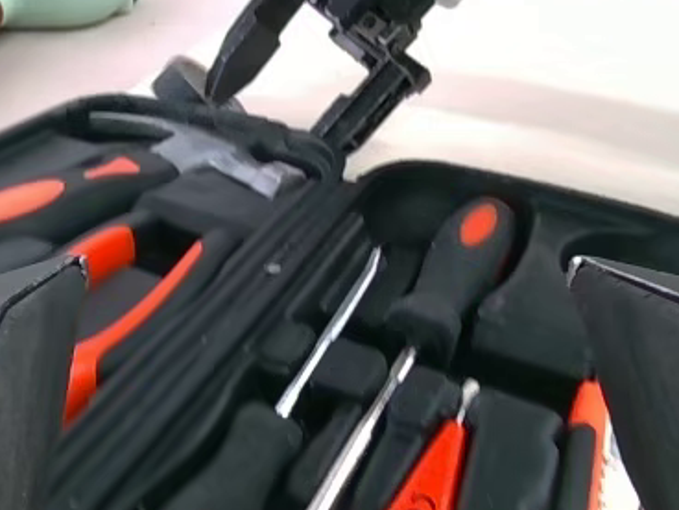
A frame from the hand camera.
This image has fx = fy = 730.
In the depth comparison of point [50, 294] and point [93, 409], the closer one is point [50, 294].
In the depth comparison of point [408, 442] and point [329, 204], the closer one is point [408, 442].
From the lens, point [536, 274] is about 9.6 inches away.
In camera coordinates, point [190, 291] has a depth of 8.5 inches.
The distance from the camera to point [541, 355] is 8.6 inches.
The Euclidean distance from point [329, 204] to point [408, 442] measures 4.2 inches.
